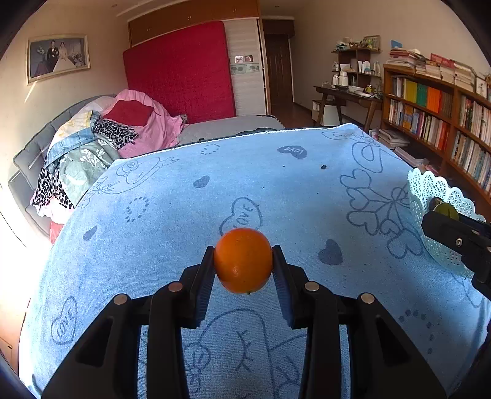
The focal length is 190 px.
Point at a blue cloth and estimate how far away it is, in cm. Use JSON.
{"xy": [147, 220], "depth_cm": 26.7}
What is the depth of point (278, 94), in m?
4.662
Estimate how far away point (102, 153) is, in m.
0.789
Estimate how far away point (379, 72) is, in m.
1.252
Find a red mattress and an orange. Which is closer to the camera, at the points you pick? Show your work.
Red mattress: pixel (181, 68), depth ≈ 229.1 cm
Orange: pixel (242, 252), depth ≈ 10.1 cm
Depths: 10.1 < 229.1
Answer: orange
